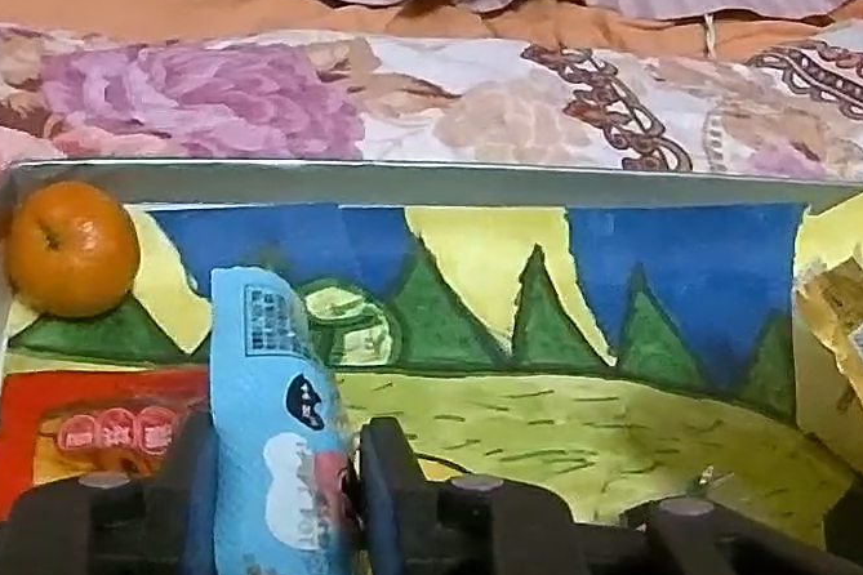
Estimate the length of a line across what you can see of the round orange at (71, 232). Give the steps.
Real span ~ 3.9 cm
Opposite edges: (71, 179), (71, 320)
Span in pixels = 320 - 179 = 141 px
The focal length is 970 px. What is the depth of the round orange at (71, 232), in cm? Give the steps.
Distance = focal length * real span / span in pixels = 970 * 3.9 / 141 = 26.8 cm
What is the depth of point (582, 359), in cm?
26.8
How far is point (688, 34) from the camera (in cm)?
69.1
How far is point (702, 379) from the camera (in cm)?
26.1
